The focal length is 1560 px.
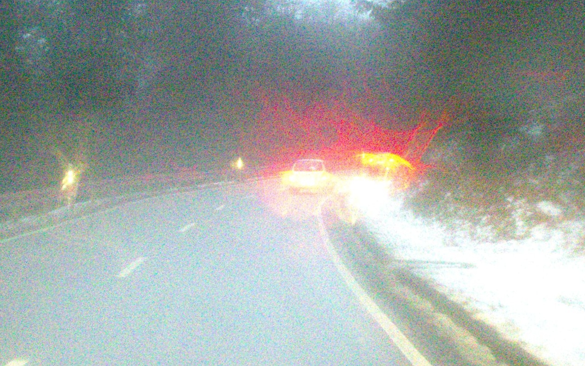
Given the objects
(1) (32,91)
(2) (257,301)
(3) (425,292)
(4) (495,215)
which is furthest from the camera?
(1) (32,91)

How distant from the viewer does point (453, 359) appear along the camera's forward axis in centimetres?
1211

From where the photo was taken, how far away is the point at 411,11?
54.0m

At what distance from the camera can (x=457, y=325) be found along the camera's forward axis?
1472cm

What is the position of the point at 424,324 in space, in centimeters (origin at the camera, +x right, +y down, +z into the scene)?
(125, 133, 1476)

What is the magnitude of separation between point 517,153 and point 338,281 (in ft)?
39.5

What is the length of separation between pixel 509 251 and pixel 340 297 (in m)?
7.96

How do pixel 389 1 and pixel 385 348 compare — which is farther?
pixel 389 1

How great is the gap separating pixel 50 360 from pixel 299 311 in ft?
15.8

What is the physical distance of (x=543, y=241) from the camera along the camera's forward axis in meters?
24.2

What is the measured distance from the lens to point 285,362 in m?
12.1

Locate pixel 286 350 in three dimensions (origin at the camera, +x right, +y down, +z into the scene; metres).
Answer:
(-0.05, 1.35, 12.68)

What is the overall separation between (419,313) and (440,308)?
0.41 metres

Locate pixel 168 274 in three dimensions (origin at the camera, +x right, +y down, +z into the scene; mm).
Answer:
(-1634, 1203, 20534)

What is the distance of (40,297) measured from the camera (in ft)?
56.1

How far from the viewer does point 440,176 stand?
5095cm

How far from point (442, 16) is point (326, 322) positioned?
39471 mm

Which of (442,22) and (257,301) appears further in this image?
(442,22)

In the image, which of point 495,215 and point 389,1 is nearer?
point 495,215

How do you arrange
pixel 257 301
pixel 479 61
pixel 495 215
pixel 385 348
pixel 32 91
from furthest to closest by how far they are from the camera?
pixel 32 91, pixel 479 61, pixel 495 215, pixel 257 301, pixel 385 348

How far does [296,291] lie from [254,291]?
50cm

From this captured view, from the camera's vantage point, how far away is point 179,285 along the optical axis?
19.1 meters

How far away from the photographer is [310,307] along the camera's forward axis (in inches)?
654
